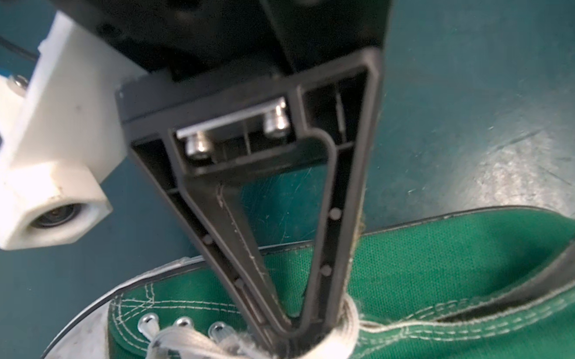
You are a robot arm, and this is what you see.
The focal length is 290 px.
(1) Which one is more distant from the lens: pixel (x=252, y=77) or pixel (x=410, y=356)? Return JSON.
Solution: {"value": "pixel (x=410, y=356)"}
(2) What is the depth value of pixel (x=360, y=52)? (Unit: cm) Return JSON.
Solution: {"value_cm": 6.8}
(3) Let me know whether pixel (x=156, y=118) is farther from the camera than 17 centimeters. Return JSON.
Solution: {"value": false}
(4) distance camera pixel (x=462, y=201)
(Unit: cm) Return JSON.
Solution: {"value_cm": 15.5}
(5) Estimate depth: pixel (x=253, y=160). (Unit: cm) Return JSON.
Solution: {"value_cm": 7.3}
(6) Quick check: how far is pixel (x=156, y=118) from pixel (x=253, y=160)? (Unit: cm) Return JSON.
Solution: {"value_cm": 2.7}
